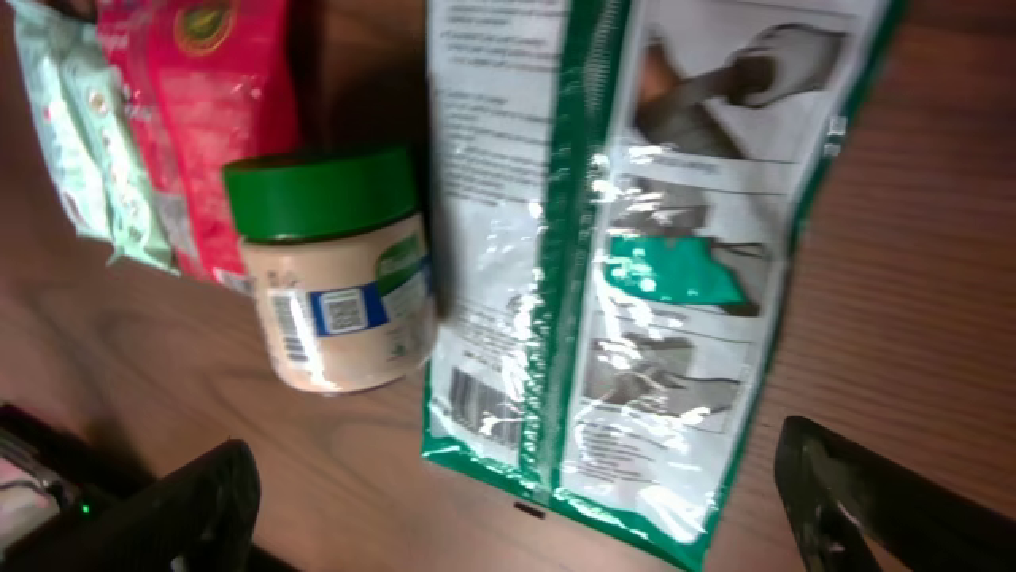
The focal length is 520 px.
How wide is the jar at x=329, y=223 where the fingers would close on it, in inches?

2.4 inches.

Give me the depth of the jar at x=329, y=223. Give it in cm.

16.5 centimeters.

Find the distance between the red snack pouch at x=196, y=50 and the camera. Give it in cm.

19.3 centimeters.

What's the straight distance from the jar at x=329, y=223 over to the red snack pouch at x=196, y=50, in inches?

3.8 inches.

